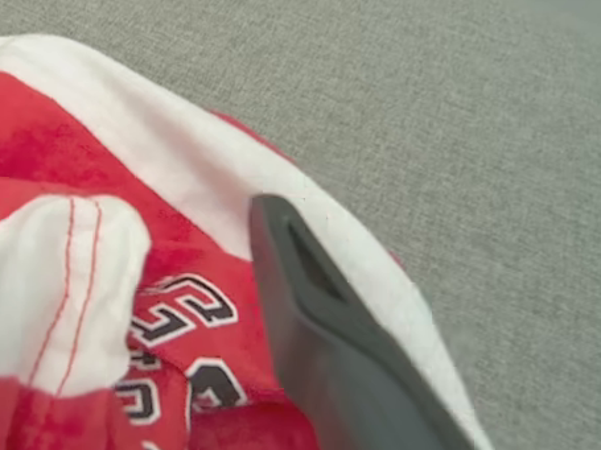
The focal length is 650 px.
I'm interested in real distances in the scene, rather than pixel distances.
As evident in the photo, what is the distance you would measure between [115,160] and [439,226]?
0.10 metres

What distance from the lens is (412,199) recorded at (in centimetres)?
21.6

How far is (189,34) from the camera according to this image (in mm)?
230

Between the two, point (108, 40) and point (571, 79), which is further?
point (571, 79)

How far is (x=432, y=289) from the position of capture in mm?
199

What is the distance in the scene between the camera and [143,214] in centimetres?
15.4

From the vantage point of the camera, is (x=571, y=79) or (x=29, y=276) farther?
(x=571, y=79)

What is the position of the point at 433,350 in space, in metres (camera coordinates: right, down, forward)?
(0.026, 0.025, 0.150)

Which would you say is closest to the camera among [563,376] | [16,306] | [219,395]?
[16,306]

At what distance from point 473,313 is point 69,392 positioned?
0.12 meters

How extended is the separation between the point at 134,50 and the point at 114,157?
0.08m

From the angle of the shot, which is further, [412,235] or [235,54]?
[235,54]

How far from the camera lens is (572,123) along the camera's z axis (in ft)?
0.85

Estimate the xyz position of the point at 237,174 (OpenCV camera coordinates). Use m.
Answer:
(-0.014, -0.012, 0.157)

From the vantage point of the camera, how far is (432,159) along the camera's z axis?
0.749 ft

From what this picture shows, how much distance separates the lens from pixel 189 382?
126mm

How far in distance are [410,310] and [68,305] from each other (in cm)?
7.4

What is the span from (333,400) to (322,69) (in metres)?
0.17

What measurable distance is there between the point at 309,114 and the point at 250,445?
0.398 feet

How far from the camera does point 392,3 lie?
0.28 meters

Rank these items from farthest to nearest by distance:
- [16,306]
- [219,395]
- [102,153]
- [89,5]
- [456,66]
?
[456,66] → [89,5] → [102,153] → [219,395] → [16,306]

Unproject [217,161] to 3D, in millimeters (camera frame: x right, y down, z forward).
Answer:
(-19, -15, 158)

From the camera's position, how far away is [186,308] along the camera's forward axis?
0.14m
